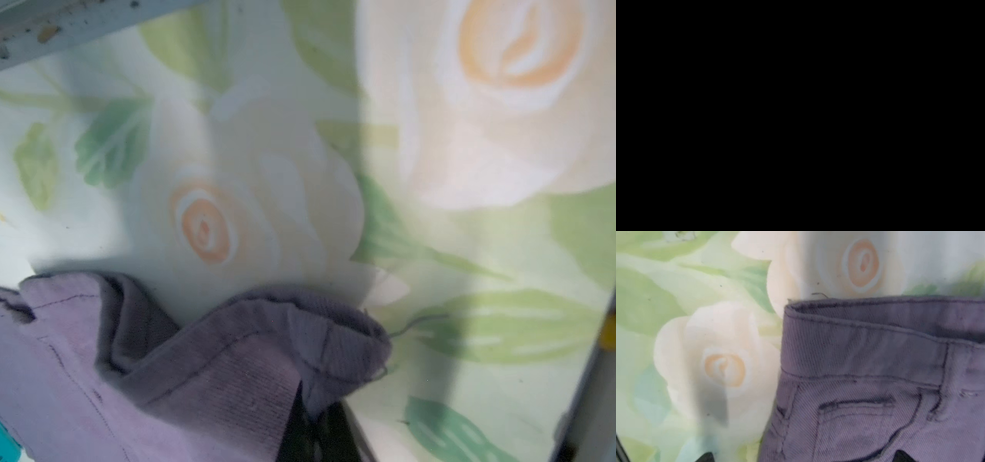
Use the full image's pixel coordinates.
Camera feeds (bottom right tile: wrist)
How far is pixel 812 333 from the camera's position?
101 millimetres

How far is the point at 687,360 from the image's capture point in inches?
3.86

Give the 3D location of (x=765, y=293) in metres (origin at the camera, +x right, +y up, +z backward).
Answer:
(-0.019, 0.026, -0.099)

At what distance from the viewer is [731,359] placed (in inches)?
4.04

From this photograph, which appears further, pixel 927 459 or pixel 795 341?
pixel 927 459

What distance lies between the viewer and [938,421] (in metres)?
0.131

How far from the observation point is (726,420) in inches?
4.32

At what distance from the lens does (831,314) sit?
10.5 cm

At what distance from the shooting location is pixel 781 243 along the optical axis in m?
0.096

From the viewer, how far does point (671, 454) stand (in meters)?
0.107

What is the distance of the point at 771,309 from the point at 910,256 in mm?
92

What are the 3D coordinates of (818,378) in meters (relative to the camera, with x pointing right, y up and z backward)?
(0.010, -0.018, -0.107)

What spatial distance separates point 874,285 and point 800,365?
6.6 centimetres

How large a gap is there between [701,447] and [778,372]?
62 millimetres

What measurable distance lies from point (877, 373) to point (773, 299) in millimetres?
76

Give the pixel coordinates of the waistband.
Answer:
(874, 344)

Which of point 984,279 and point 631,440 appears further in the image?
point 984,279
